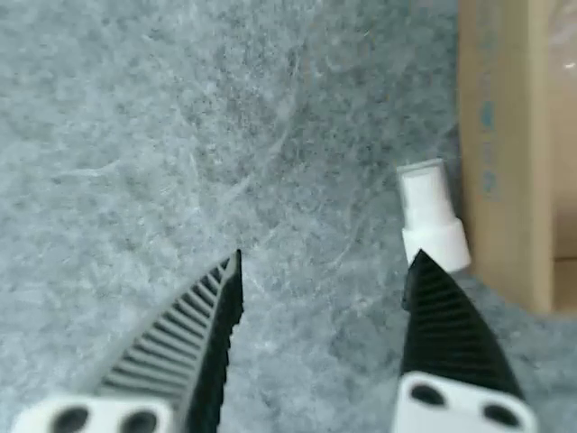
Prompt: Less than 8 inches from the camera: is that where the point at 482,159 is?
Response: yes

Prompt: Depth reading at the point at 355,204? Use inches. Just the number.
Response: 6.8

Prompt: Give me the difference in range between the point at 209,148 and the point at 463,374, the first being farther. Use inches. Just the number.
Response: 3.6

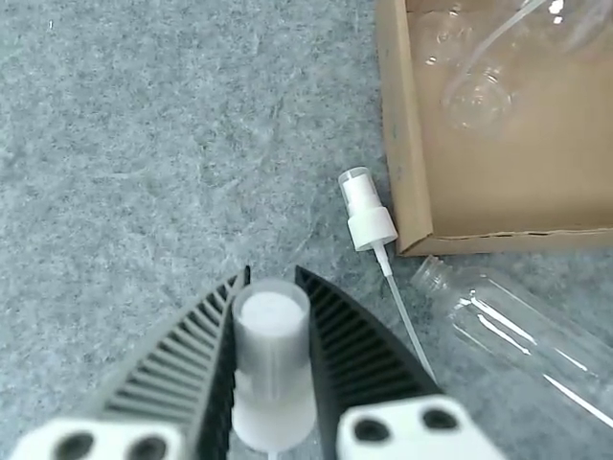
Prompt: Less than 4 inches from the camera: is that where the point at 508,209 is?
Response: no

Prompt: Depth reading at the point at 359,160? Use inches. Just the number.
Response: 10.0

Prompt: Give me the difference in range between the point at 459,60 and the point at 351,431, the first being farther. Use inches. Just the number.
Response: 7.7

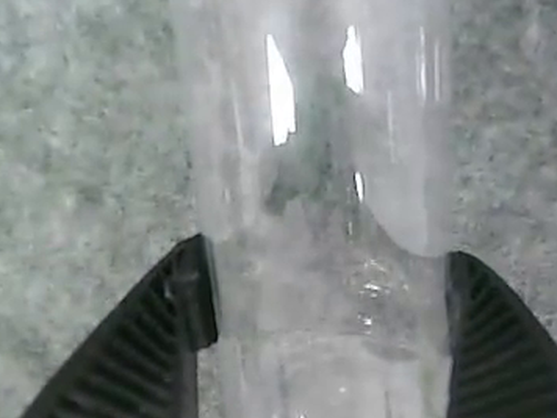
Prompt: Less than 2 inches from the camera: is that where the point at 246,201 is?
Response: no

Prompt: Depth reading at the point at 548,57? Use inches. Just the number.
Response: 5.1

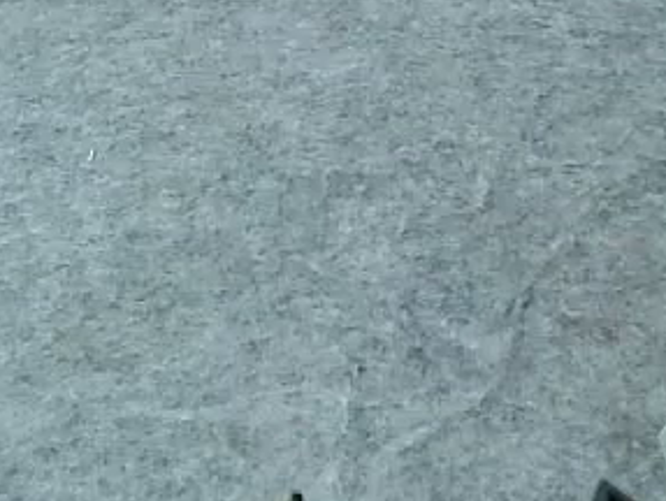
Prompt: Less than 23 inches from the camera: is that where the point at 15,235 is?
Response: yes

Prompt: Depth reading at the point at 233,223? Use inches. Just the number.
Response: 12.6

